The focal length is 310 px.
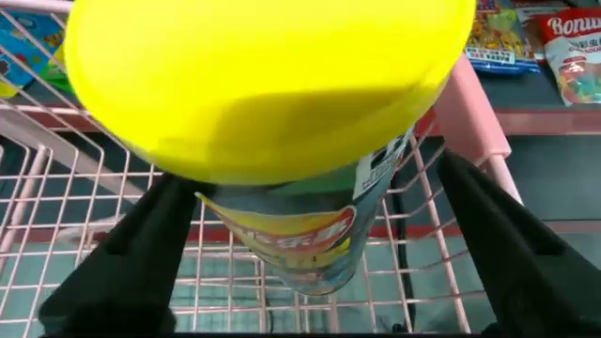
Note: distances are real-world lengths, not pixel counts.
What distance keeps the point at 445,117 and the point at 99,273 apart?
178mm

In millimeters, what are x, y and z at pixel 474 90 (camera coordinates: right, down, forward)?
(93, -45, 163)

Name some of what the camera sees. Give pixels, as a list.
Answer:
- lid (268,80)

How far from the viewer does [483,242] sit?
0.098m

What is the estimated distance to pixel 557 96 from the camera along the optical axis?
0.460 metres

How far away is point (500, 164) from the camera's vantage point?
0.143 metres

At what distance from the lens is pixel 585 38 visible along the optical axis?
472 mm

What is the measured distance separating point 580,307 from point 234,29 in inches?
3.69

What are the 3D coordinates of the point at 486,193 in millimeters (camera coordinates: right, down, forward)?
(62, 6, 102)

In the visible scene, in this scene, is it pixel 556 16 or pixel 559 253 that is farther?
pixel 556 16

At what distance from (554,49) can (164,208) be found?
23.82 inches

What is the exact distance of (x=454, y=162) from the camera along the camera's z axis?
0.117 meters

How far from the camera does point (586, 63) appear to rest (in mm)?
461

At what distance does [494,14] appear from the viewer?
0.491 m

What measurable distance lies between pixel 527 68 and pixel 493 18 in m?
0.106

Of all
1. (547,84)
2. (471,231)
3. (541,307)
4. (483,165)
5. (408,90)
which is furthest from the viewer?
(547,84)

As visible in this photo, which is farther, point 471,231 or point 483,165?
point 483,165

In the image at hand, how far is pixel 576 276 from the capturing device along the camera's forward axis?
74mm
